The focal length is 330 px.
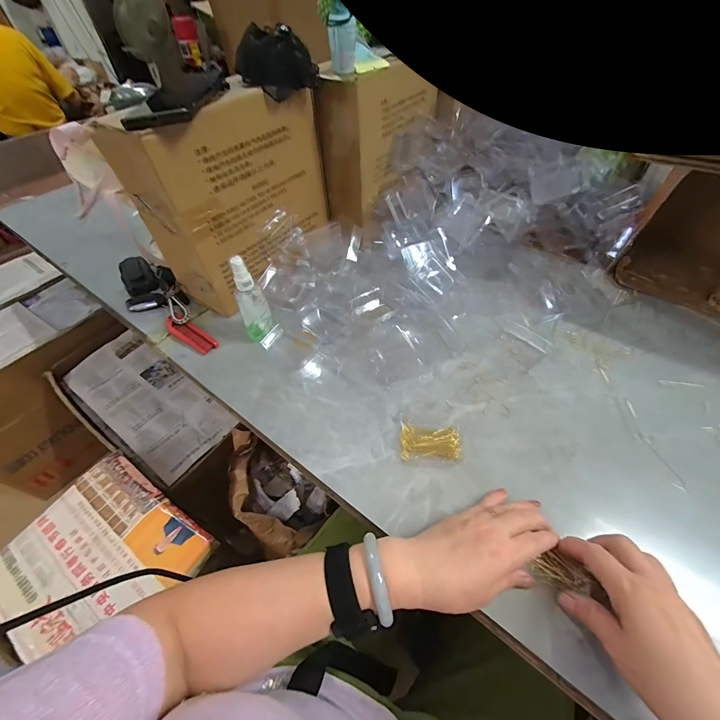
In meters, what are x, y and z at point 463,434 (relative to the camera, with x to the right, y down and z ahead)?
(0.127, 0.091, 0.402)

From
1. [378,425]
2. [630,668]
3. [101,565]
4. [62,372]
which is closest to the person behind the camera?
[630,668]

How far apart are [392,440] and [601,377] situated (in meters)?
0.306

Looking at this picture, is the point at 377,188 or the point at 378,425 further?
the point at 377,188

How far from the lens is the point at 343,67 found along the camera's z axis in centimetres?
48.7

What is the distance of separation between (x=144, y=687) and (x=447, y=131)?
2.935ft

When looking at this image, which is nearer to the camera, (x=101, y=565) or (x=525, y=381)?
(x=525, y=381)

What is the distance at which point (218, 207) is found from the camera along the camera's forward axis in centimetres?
47.5

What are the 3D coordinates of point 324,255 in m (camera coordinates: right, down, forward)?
(-0.065, -0.189, 0.594)

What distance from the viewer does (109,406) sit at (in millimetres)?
887

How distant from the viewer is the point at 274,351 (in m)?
0.502

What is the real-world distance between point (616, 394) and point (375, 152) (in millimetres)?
537

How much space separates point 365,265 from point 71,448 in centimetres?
118.5

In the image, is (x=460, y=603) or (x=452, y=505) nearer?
(x=460, y=603)

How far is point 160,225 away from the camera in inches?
19.06

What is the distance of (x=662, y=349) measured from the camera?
0.486 metres

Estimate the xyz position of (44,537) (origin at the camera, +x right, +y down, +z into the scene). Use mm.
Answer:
(-589, 331, 610)

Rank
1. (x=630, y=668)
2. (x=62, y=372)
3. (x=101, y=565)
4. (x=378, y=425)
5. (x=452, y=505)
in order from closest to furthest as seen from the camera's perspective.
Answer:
(x=630, y=668) < (x=452, y=505) < (x=378, y=425) < (x=101, y=565) < (x=62, y=372)

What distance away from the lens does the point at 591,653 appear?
0.274 m

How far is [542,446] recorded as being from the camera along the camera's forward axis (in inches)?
15.35

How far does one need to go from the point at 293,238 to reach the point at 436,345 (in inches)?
13.31

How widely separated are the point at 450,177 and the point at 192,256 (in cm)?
50.6

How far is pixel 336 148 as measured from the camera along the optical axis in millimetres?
567
